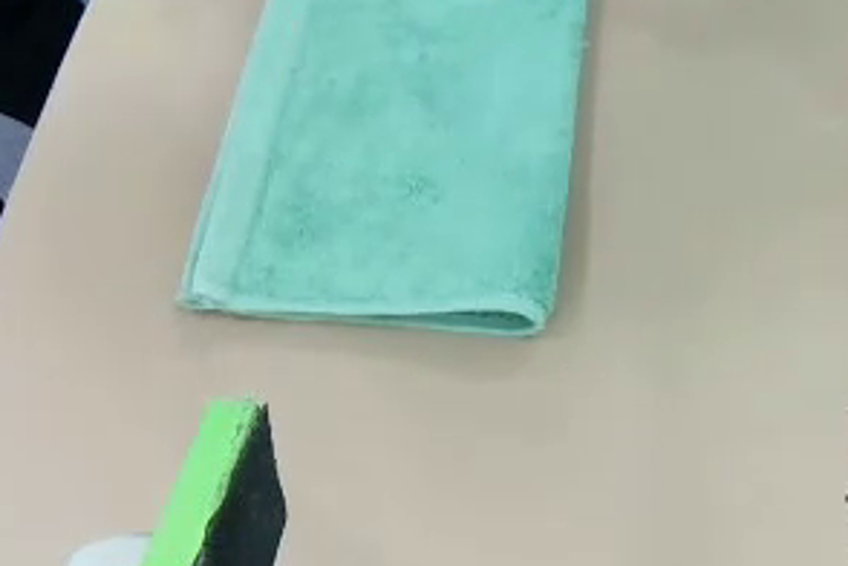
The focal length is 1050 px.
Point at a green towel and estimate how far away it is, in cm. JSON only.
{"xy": [399, 142], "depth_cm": 50.0}
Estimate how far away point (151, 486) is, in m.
0.401
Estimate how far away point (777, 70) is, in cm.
52.4
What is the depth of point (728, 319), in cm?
44.6
